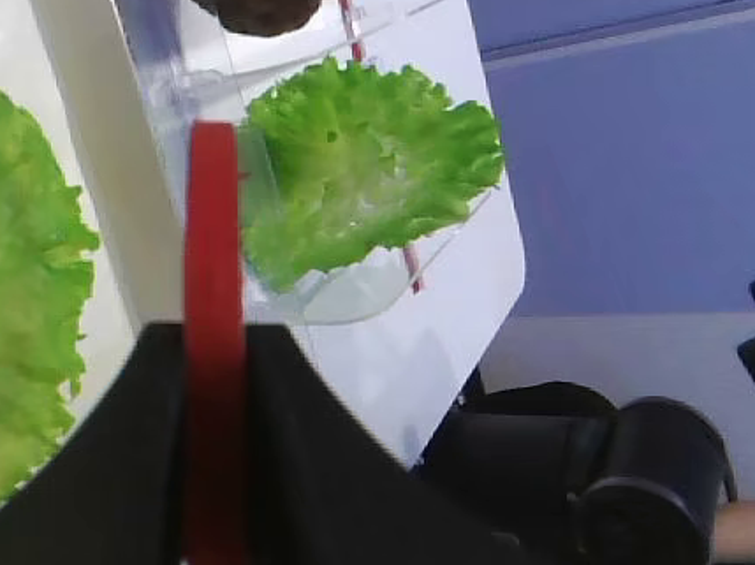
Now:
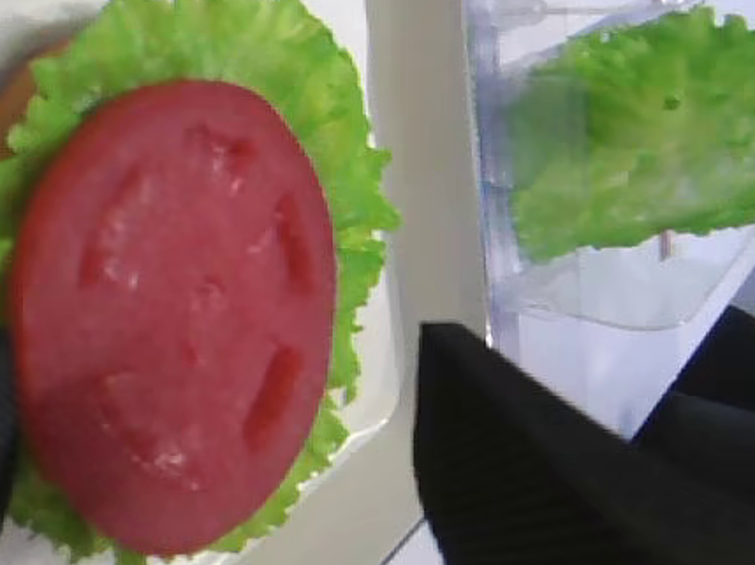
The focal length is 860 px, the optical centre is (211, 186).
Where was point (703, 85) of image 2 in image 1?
[349, 117]
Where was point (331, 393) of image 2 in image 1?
[58, 388]
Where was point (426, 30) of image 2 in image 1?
[111, 97]
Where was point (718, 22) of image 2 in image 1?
[342, 66]
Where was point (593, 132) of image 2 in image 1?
[288, 171]
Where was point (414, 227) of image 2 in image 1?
[139, 259]
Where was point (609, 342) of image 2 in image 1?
[381, 364]
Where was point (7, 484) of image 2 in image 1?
on the gripper
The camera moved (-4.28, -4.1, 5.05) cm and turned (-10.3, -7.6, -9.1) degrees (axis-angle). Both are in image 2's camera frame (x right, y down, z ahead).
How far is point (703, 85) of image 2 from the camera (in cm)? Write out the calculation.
Same point in image 1: (349, 117)
Lens distortion: small
Corrected for the turn = (349, 117) rotated by (10.3, 7.6, 9.1) degrees = (498, -13)
Parallax in x = 498 - 703 = -205 px
Pixels from centre = 498 - 211 = 287 px
Depth = (focal length * move right - pixels from centre * move ahead) / parallax = (860 * (-4.28) - 287 * 5.05) / (-205) = (-3680.8 - 1449.35) / (-205) = -5130.15 / (-205) = 25.0 cm
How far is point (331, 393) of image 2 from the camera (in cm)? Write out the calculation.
Same point in image 1: (58, 388)
Lens distortion: small
Corrected for the turn = (58, 388) rotated by (10.3, 7.6, 9.1) degrees = (159, 212)
Parallax in y = 212 - 393 = -181 px
Pixels from centre = 212 - 186 = 26 px
Depth = (focal length * move down - pixels from centre * move ahead) / parallax = (860 * (-4.1) - 26 * 5.05) / (-181) = (-3526 - 131.3) / (-181) = -3657.3 / (-181) = 20.2 cm
